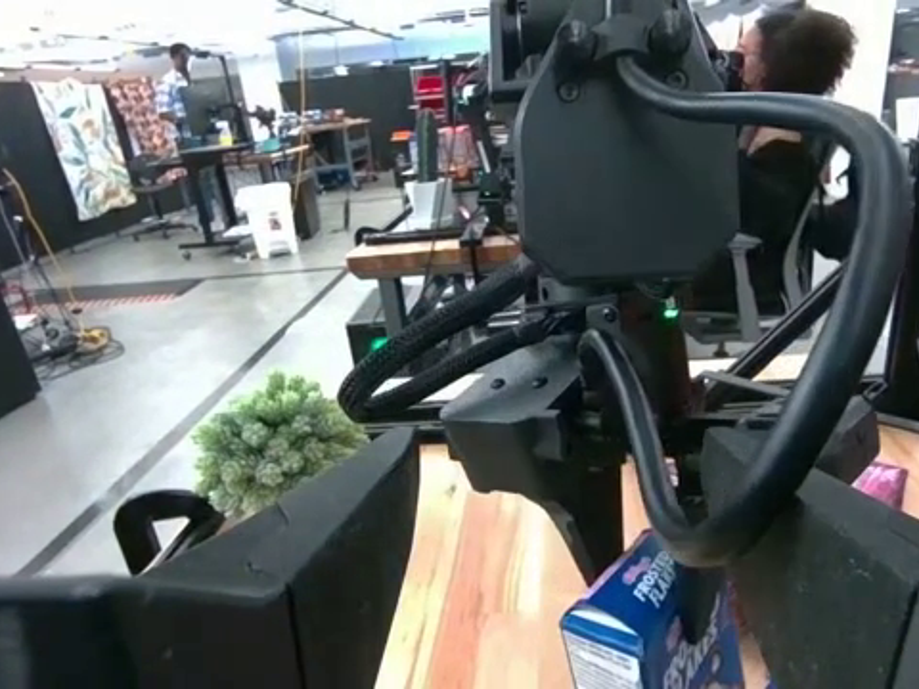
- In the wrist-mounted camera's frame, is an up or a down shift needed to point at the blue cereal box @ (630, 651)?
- down
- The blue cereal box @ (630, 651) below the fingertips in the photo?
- yes
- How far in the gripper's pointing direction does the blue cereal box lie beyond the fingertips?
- 8 cm
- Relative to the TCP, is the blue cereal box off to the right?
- yes
